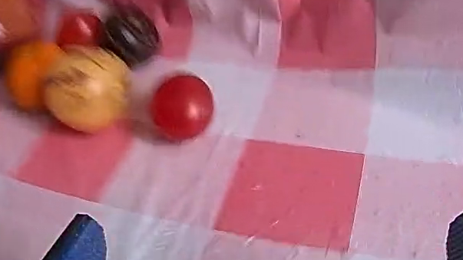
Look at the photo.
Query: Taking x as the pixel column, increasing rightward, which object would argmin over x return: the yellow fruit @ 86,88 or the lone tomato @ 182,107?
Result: the yellow fruit
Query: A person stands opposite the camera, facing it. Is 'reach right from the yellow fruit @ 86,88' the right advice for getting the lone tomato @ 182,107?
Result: no
